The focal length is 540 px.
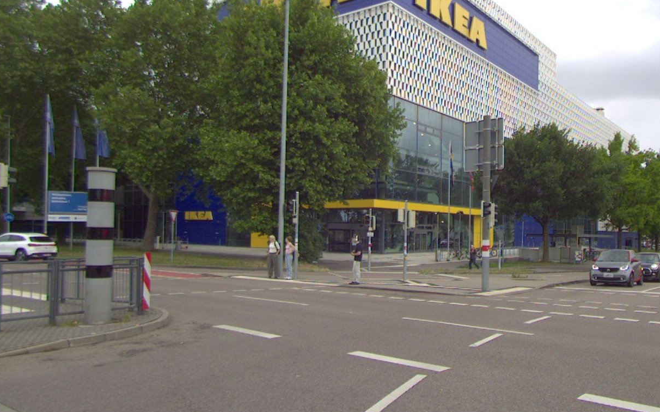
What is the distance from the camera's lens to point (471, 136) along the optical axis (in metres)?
20.3

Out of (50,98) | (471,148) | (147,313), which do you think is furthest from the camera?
(50,98)

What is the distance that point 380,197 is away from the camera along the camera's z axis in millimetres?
51291

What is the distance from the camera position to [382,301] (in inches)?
527

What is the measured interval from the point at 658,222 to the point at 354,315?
222 feet

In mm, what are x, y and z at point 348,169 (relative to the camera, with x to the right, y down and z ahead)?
(1258, -2285, 35201)

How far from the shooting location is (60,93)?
47.3 m

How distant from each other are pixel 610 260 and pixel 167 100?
34369mm

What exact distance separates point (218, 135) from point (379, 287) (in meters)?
18.5

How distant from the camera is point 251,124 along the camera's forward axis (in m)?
36.8

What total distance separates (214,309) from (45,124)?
4635cm

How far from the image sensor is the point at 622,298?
14.5m

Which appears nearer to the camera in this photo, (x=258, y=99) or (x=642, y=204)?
(x=258, y=99)

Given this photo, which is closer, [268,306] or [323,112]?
[268,306]

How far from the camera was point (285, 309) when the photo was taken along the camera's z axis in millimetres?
11397

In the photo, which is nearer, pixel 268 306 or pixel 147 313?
pixel 147 313

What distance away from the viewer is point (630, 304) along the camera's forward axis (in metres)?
13.0

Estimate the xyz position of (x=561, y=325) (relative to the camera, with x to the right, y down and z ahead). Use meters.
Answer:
(4.27, 2.12, 9.46)

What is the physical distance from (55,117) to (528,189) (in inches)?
1642

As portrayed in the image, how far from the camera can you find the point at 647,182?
2306 inches

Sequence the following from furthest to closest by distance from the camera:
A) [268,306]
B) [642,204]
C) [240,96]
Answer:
1. [642,204]
2. [240,96]
3. [268,306]

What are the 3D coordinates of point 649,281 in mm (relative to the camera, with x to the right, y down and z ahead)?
(14061, 3174, 22146)

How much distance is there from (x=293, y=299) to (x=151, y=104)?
30726 millimetres
